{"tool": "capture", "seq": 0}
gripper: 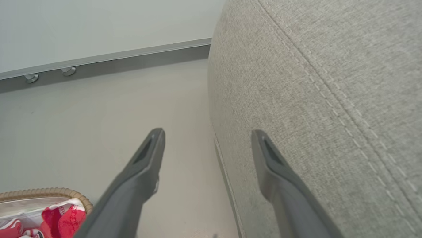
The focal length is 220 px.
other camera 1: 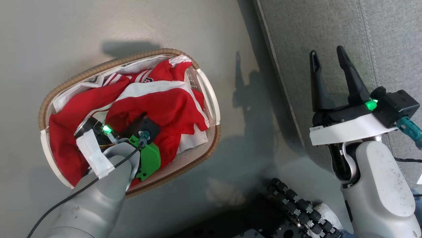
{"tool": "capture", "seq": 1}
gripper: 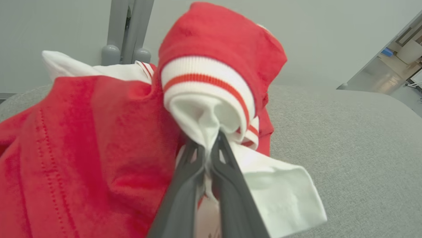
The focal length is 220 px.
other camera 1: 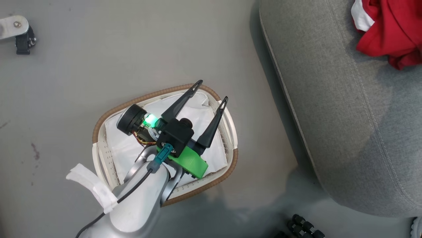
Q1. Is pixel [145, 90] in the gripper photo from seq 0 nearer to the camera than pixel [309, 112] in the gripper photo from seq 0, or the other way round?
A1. pixel [309, 112] in the gripper photo from seq 0

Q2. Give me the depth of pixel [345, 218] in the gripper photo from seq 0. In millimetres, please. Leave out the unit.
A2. 108

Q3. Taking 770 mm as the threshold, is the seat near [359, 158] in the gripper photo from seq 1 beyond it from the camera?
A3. No

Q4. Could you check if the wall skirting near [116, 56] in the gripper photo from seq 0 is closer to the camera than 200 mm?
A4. No

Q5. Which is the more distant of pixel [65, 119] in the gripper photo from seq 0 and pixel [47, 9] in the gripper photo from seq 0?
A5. pixel [65, 119] in the gripper photo from seq 0

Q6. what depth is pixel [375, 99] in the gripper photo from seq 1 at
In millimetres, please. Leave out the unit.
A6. 611

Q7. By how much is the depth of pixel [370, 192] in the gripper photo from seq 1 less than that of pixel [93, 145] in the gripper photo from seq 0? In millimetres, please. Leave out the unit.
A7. 200

